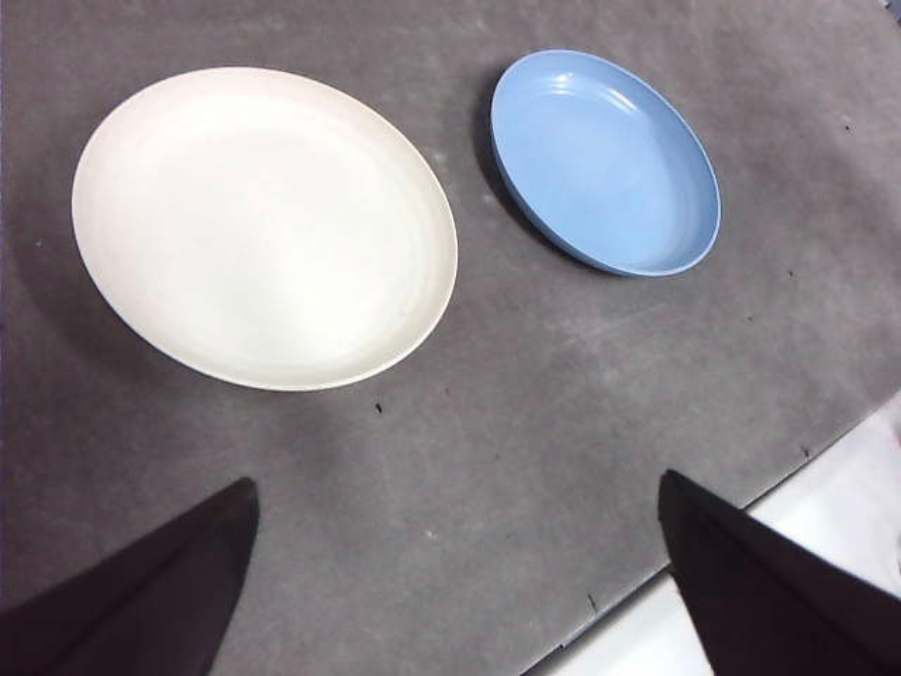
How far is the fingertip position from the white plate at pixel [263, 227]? Approximately 11.1 in.
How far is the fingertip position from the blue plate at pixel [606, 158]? Approximately 17.2 in.
